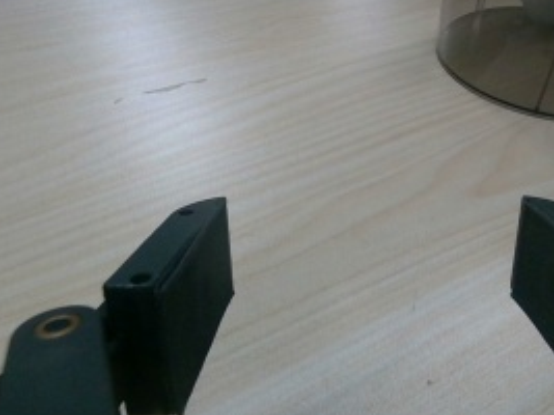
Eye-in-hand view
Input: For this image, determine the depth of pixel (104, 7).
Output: 14.0 in
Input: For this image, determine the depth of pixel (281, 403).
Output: 5.5 in
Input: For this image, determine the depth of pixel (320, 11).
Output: 13.0 in
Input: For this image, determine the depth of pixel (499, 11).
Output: 7.9 in
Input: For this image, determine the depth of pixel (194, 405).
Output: 5.6 in
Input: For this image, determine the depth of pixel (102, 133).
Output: 9.5 in
